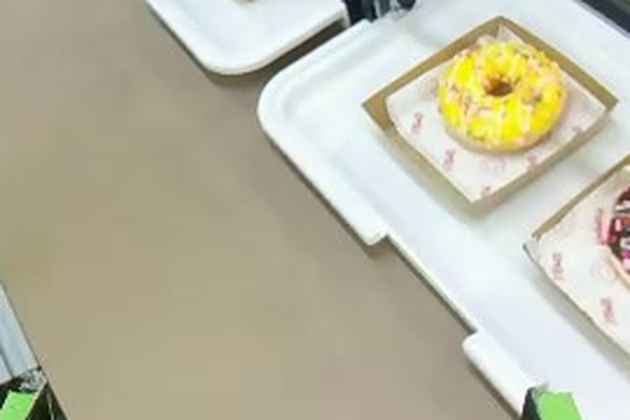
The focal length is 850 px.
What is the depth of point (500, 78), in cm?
61.1
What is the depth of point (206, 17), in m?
0.778
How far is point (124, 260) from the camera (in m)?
0.643
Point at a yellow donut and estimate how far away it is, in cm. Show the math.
Pixel: (500, 89)
Edge pixels: (439, 95), (565, 95)
Size in the image = 565 - 439 = 126 px
True size ≈ 9.4 cm
Depth = focal length × true size / size in the image = 850 × 9.4 / 126 = 63.4 cm
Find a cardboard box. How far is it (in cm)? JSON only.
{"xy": [526, 166], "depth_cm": 57.4}
